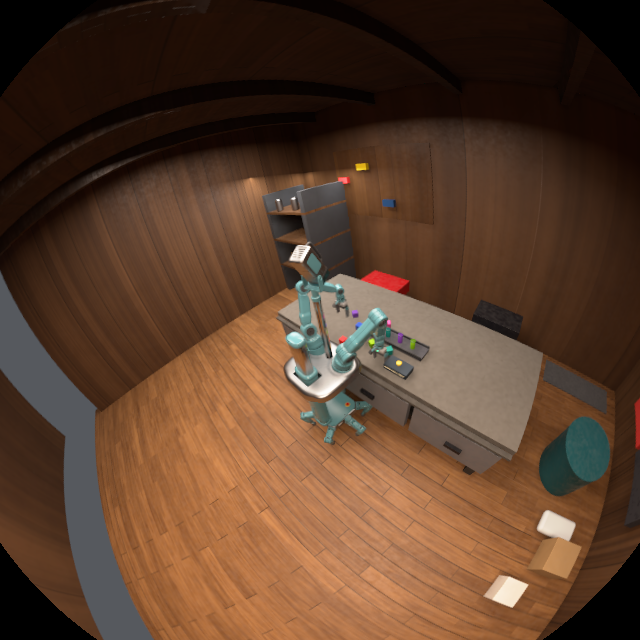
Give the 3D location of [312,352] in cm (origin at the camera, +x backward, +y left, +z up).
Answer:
(-175.8, 5.6, -24.5)

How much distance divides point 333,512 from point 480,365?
66.68 inches

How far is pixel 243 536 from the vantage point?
53.99 inches

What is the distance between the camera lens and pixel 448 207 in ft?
7.826

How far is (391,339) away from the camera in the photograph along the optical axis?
187.1 cm

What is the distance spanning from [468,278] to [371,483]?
106.94 inches

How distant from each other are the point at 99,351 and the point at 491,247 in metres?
5.705

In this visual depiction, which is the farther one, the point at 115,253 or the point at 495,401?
the point at 115,253

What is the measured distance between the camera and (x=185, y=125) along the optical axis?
175.0 centimetres

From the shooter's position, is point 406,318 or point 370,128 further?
point 370,128

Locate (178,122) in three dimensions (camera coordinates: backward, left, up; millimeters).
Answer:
(-1568, 1535, 2142)

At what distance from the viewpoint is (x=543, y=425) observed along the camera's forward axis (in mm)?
1501

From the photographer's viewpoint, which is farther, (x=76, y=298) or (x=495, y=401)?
(x=76, y=298)

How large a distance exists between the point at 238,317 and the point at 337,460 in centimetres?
311.4

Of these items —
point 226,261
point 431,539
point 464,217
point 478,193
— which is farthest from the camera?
point 226,261

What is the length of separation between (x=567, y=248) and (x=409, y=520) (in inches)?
121.01

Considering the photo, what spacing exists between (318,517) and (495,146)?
3.963 metres

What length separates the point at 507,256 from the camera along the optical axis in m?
2.099

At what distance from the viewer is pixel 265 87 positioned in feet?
4.308

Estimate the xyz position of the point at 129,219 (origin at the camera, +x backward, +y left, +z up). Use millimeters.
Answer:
(-2299, 2652, 1399)

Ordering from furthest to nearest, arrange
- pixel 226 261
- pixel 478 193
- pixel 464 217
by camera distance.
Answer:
pixel 226 261, pixel 464 217, pixel 478 193

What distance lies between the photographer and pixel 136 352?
2.996m

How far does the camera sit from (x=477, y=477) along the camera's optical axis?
1424mm
